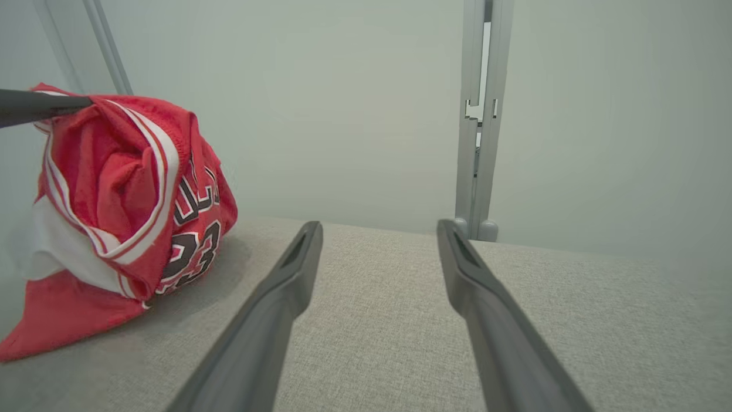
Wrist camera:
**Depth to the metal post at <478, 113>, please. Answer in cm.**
53.5 centimeters

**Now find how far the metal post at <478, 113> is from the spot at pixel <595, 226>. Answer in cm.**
31.0 centimeters

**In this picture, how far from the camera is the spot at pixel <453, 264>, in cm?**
8.4 centimeters

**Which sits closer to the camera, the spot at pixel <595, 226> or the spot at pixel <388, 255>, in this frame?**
the spot at pixel <388, 255>

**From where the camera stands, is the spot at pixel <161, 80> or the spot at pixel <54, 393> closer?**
the spot at pixel <54, 393>

